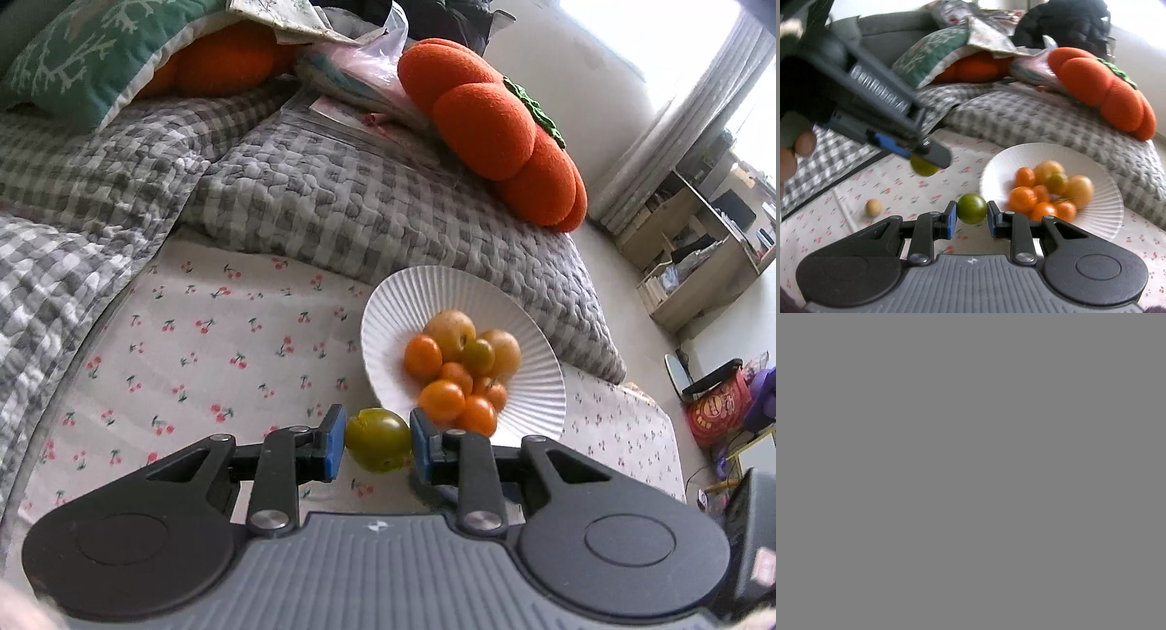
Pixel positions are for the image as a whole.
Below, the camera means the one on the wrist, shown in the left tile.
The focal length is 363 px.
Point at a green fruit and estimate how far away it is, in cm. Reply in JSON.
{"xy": [377, 446], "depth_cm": 13.5}
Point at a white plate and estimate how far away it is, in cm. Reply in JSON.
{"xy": [388, 310], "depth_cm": 30.9}
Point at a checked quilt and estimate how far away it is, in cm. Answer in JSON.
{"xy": [315, 204], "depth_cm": 32.2}
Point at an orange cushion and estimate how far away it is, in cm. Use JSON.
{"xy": [500, 131], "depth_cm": 34.8}
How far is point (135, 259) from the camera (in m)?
0.245
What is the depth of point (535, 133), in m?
0.378
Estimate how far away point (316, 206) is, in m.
0.322
